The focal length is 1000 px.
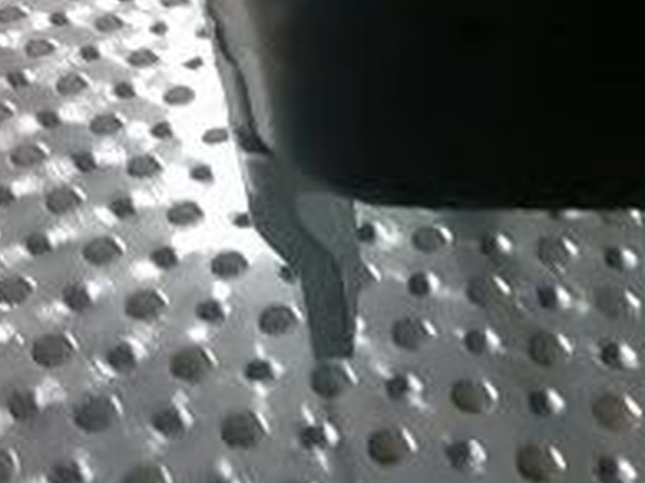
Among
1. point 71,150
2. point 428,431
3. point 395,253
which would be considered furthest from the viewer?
point 71,150

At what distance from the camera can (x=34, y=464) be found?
193 millimetres

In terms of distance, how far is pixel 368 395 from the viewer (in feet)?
0.65

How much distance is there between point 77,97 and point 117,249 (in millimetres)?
58

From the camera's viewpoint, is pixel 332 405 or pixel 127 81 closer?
pixel 332 405

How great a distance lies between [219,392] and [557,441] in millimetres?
67

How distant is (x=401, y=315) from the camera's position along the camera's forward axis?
8.37 inches

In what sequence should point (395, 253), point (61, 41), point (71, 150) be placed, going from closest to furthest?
point (395, 253)
point (71, 150)
point (61, 41)

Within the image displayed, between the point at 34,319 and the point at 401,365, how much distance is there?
0.08m

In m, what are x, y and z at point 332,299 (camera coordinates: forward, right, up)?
(0.154, 0.001, -0.009)

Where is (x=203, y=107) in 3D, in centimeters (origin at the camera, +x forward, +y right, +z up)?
(26.6, -3.0, 3.4)

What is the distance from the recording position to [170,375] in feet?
0.67

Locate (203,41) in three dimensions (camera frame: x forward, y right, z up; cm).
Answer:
(28.6, -3.2, 5.5)

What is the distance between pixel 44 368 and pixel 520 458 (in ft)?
0.32

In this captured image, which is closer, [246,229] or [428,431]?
[428,431]

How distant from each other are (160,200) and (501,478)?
10.6 centimetres

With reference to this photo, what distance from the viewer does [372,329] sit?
0.21 meters

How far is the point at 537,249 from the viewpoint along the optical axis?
0.22m

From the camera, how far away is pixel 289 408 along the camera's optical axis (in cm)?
19.8

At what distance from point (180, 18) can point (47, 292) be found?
104 mm

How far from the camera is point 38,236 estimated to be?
237 mm

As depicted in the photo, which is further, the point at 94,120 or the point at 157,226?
the point at 94,120

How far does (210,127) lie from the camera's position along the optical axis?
0.26m
